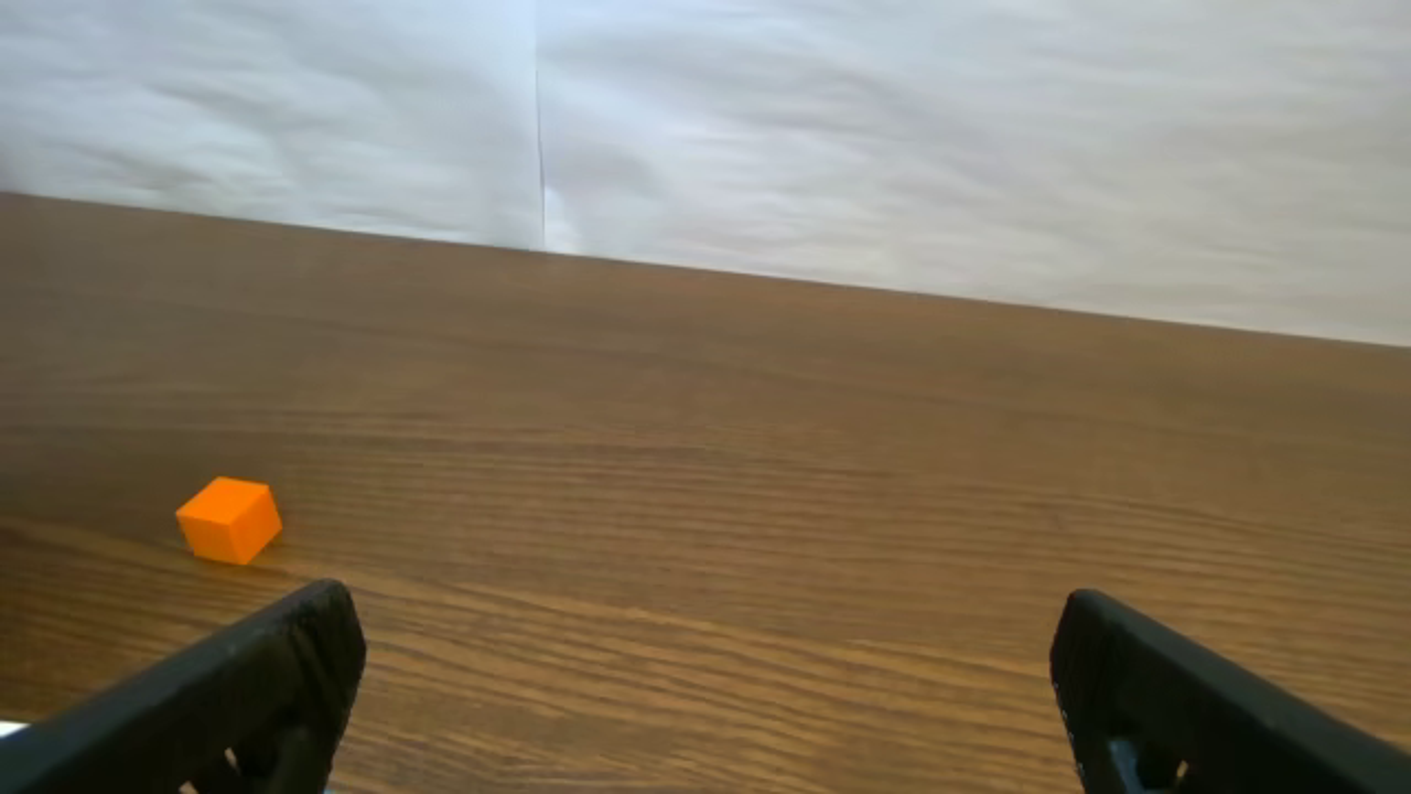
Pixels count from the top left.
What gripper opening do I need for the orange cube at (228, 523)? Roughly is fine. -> approximately 4 cm
